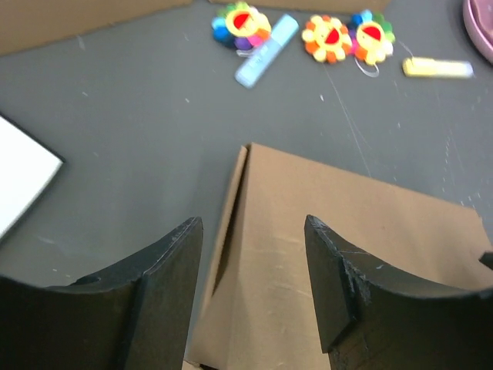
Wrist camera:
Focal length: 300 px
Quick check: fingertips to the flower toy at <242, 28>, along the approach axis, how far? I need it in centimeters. 29.4 centimeters
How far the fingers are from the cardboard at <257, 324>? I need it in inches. 3.1 inches
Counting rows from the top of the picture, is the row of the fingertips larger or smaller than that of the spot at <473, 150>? larger
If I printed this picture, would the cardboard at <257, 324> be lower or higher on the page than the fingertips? lower
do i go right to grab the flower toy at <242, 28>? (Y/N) N
